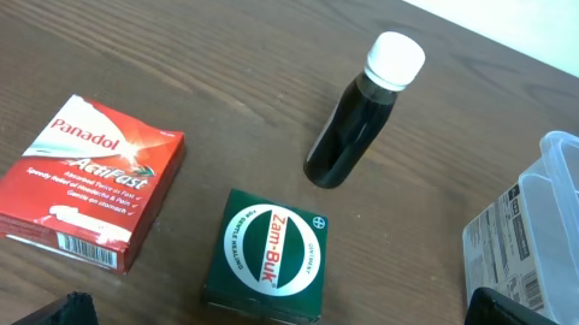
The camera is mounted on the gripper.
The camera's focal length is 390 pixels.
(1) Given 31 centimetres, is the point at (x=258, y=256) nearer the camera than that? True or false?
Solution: True
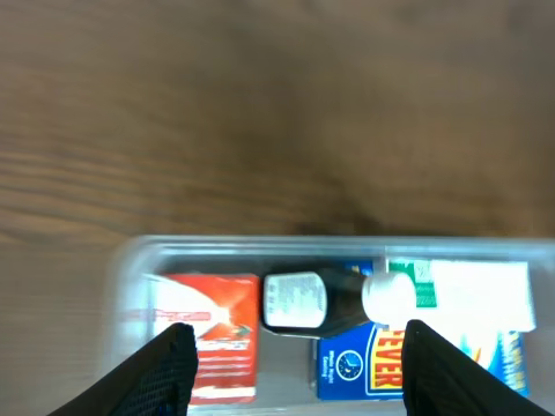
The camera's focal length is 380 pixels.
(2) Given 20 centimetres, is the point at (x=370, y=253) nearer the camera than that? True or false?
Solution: False
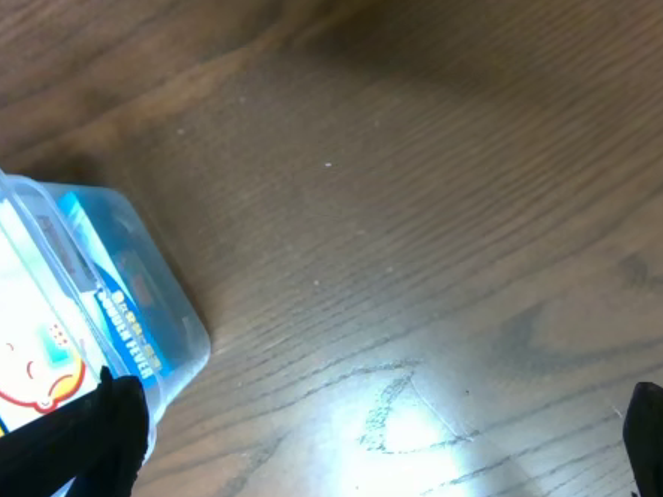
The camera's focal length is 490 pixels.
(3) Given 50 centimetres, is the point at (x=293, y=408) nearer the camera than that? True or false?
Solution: True
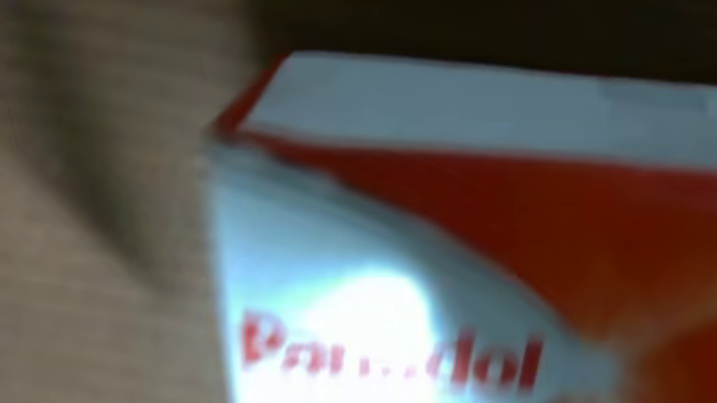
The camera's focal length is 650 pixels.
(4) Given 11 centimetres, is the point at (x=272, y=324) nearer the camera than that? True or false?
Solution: True
